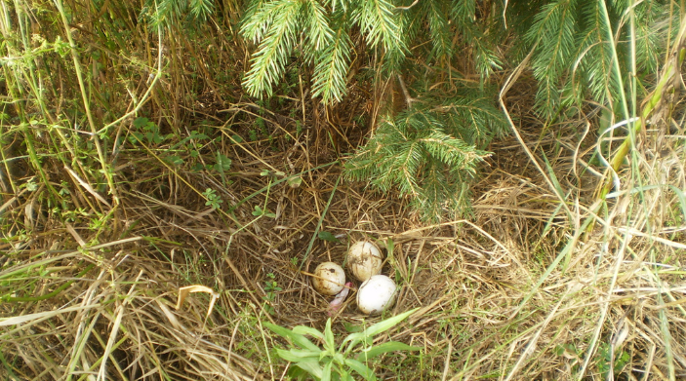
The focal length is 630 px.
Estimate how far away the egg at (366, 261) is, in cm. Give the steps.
Opposite edges: (363, 240), (363, 282)
Physical size ~ 5.9 cm
Apparent size = 282 - 240 = 42 px
Depth = focal length * physical size / apparent size = 630 * 5.9 / 42 = 88.5 cm
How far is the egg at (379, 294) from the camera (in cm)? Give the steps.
Opposite edges: (356, 294), (396, 294)
Physical size ~ 5.4 cm
Apparent size = 396 - 356 = 40 px
Depth = focal length * physical size / apparent size = 630 * 5.4 / 40 = 85.0 cm
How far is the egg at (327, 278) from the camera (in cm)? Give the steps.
Opposite edges: (329, 261), (329, 295)
Physical size ~ 4.8 cm
Apparent size = 295 - 261 = 34 px
Depth = focal length * physical size / apparent size = 630 * 4.8 / 34 = 88.9 cm
